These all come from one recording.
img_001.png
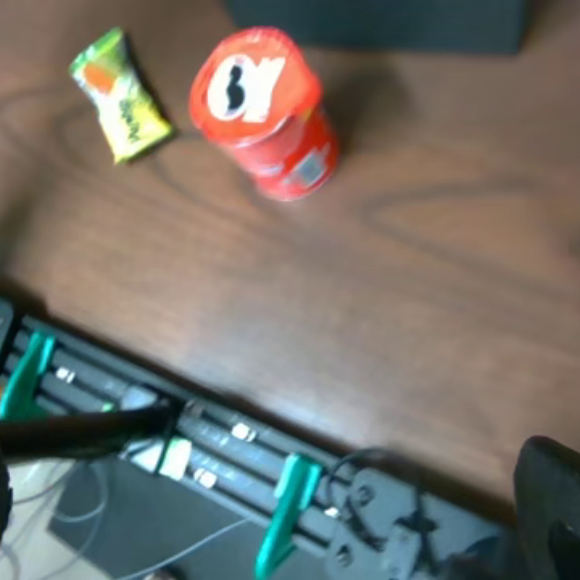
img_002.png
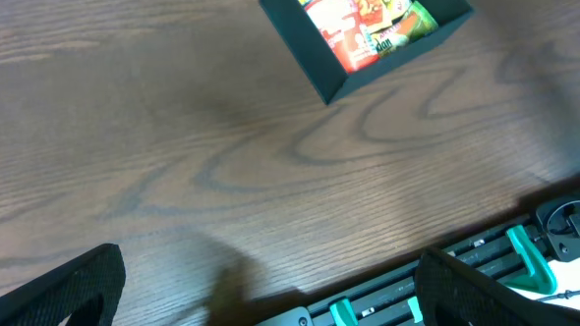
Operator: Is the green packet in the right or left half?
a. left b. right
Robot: b
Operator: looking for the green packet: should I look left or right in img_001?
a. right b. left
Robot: b
